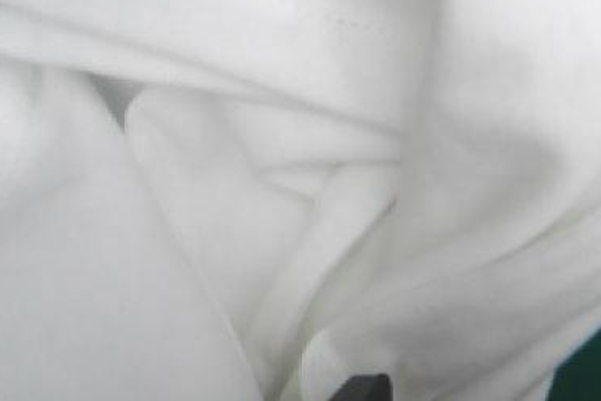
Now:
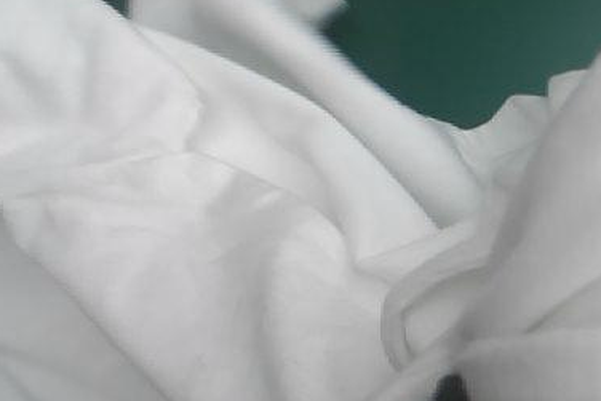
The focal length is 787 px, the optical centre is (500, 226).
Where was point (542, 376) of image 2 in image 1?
moved
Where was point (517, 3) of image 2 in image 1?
out of view
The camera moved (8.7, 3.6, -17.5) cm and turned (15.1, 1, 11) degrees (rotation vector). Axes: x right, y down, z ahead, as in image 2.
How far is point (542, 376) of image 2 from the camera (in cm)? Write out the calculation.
In image 1: it moved, so can't triangulate
Depth by eye ≈ 9.7 cm
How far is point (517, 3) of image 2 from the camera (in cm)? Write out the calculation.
In image 1: out of view, so can't triangulate
Depth by eye ≈ 31.6 cm
